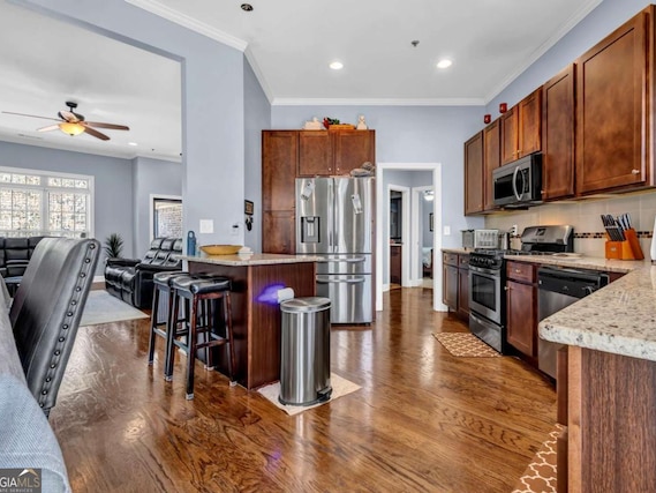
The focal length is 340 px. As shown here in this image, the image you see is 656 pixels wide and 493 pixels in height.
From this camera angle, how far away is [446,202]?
4.70 metres

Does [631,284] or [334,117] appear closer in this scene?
[631,284]

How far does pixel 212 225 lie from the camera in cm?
323

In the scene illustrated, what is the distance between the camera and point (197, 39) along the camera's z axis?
3129mm

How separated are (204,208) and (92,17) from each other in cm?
159

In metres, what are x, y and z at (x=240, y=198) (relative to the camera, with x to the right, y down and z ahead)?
(-0.85, -0.47, 3.35)

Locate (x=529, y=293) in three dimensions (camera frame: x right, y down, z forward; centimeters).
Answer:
(154, 36, 257)

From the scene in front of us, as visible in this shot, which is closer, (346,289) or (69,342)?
(69,342)

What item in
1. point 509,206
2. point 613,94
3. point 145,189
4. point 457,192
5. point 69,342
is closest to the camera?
point 69,342

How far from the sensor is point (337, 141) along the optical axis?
4189 mm

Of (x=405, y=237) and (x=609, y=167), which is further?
(x=405, y=237)

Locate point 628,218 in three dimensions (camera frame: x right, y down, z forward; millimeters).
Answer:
(2177, -201, 2414)

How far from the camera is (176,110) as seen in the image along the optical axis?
549 cm

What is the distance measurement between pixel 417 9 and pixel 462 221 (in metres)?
2.70

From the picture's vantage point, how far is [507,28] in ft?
10.2

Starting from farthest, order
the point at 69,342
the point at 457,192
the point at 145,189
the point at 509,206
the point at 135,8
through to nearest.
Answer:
the point at 145,189 → the point at 457,192 → the point at 509,206 → the point at 135,8 → the point at 69,342

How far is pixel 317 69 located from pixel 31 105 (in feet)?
14.7

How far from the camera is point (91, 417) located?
6.59 ft

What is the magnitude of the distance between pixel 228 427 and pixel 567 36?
4177 mm

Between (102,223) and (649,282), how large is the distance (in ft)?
30.3

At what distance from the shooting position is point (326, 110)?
4.69m

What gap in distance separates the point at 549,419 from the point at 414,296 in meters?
4.04

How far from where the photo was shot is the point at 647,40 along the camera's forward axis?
1.96 meters
